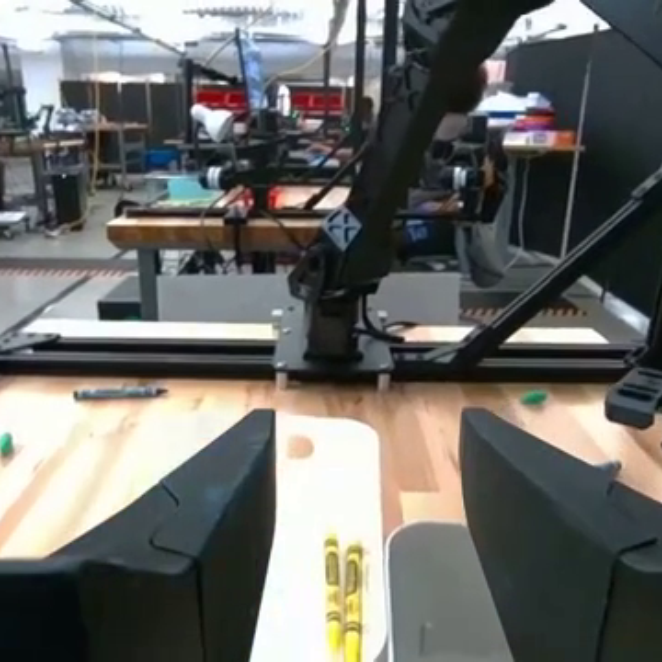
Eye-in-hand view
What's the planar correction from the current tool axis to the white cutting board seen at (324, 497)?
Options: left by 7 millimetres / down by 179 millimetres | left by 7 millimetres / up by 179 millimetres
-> left by 7 millimetres / down by 179 millimetres
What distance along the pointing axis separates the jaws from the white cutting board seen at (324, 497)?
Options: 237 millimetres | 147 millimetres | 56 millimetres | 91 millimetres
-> 237 millimetres
